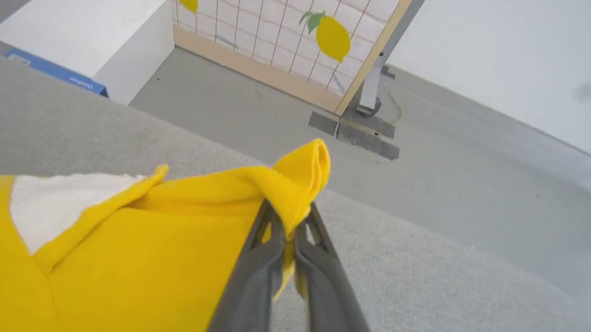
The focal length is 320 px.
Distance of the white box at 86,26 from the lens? 610 mm
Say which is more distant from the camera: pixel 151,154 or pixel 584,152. pixel 584,152
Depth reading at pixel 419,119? 952 mm
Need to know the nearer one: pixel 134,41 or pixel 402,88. pixel 134,41
